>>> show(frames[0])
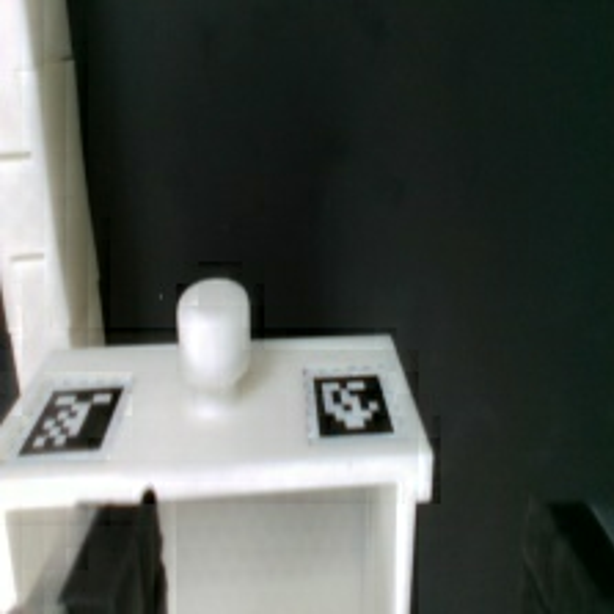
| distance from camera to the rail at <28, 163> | 15 cm |
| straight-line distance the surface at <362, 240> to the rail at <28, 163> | 13 cm |
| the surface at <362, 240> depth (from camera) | 19 cm |
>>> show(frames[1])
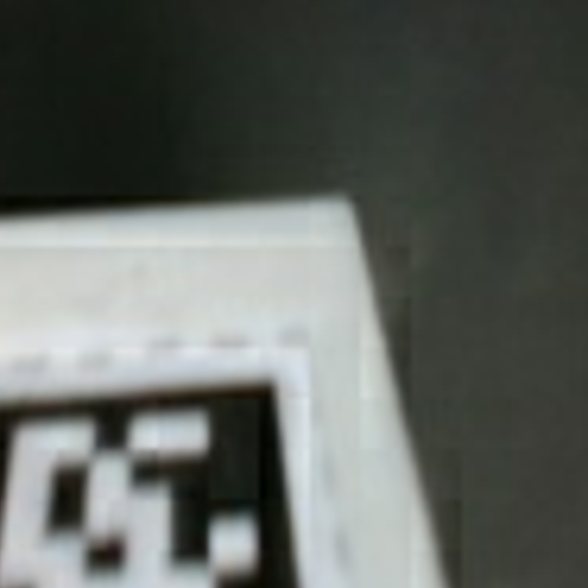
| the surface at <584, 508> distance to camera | 16 cm |
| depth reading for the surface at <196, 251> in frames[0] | 19 cm |
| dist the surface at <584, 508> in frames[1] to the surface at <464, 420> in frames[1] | 2 cm |
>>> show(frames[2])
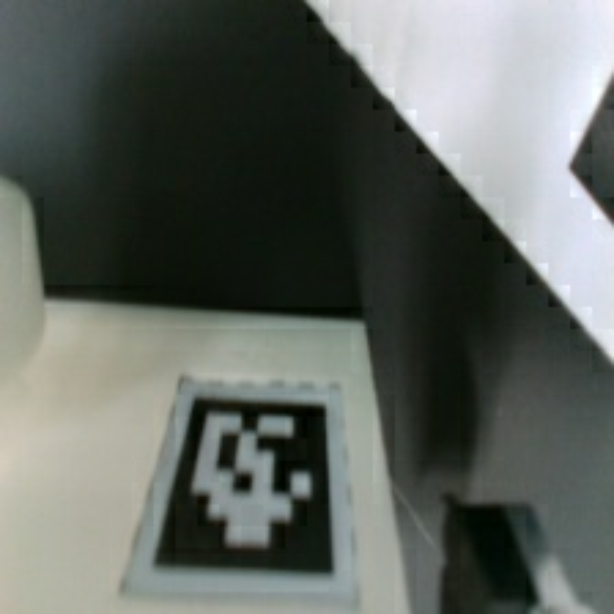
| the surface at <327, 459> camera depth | 6 cm |
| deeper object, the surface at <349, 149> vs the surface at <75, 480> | the surface at <349, 149> |
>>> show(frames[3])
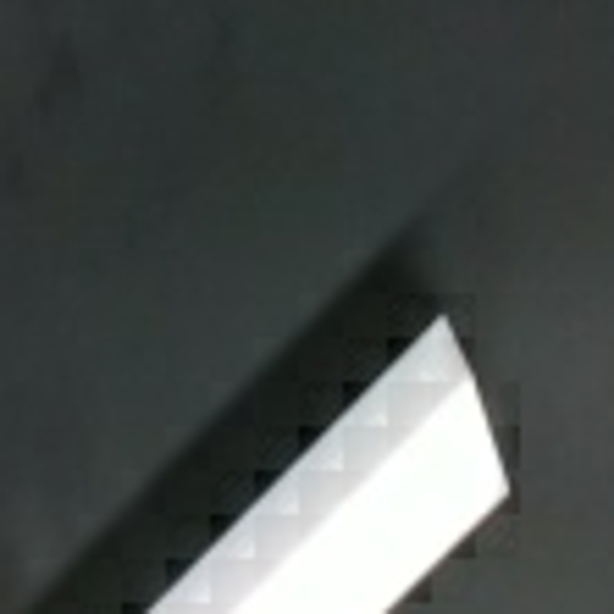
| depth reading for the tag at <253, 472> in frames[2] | 6 cm |
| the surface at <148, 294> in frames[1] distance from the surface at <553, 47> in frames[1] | 8 cm |
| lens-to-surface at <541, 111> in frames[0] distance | 18 cm |
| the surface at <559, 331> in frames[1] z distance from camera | 15 cm |
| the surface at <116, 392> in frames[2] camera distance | 7 cm |
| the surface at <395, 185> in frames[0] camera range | 19 cm |
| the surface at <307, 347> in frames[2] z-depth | 8 cm |
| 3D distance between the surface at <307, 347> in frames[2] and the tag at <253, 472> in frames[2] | 2 cm |
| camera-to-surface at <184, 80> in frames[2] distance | 7 cm |
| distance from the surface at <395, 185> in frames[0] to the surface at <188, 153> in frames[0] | 9 cm |
